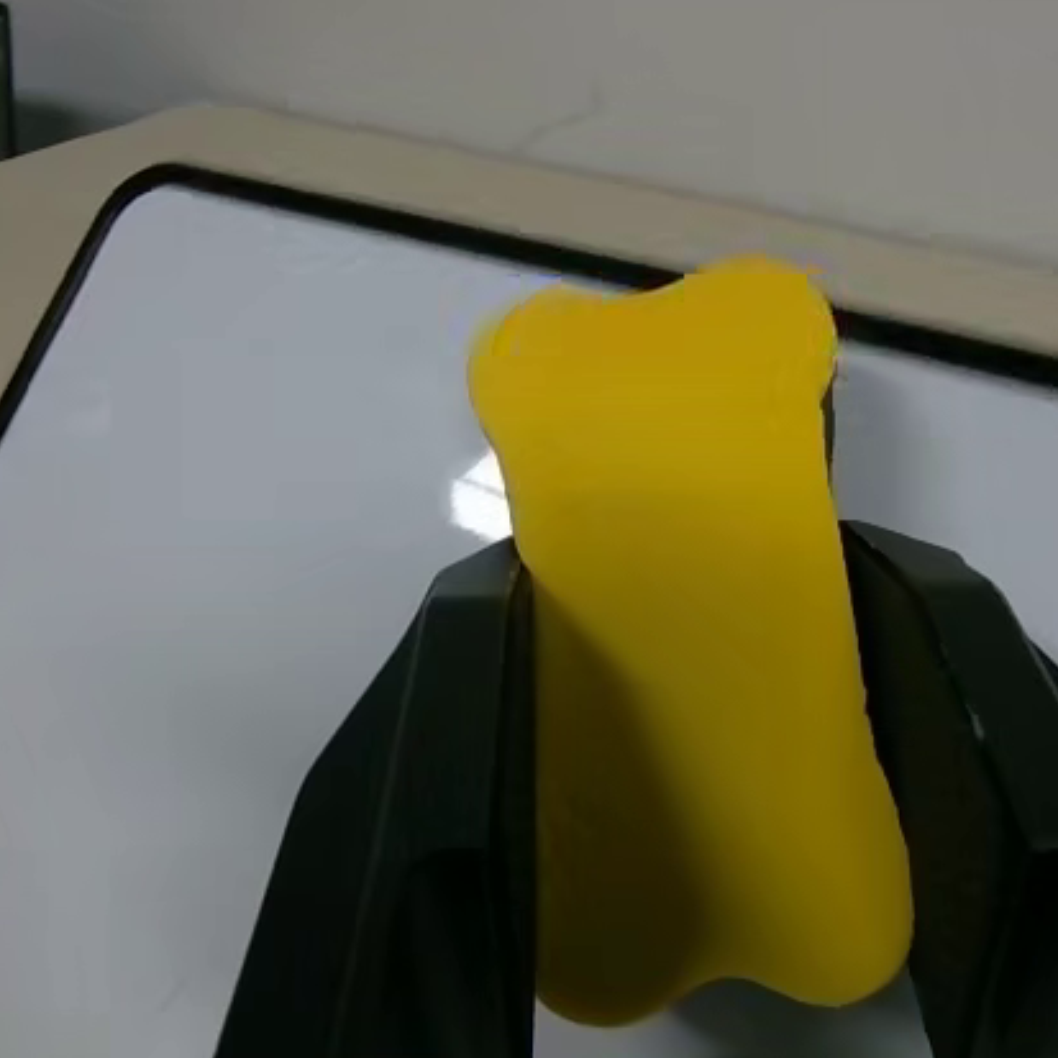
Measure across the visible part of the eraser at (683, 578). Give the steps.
Actual size ≈ 6.4 cm
Endpoints: (650, 290), (729, 977)
Size in the image = √((729 − 650)² + (977 − 290)²) = 692 px
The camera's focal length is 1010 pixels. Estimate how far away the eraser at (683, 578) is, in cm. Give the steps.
Distance from the camera = focal length × actual size ÷ size in the image = 1010 × 6.4 ÷ 692 = 9.3 cm
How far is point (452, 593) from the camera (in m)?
0.086
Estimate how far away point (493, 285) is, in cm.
13.1
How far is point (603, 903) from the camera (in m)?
0.086
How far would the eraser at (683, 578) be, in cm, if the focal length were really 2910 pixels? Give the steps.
Distance from the camera = focal length × actual size ÷ size in the image = 2910 × 6.4 ÷ 692 = 26.9 cm
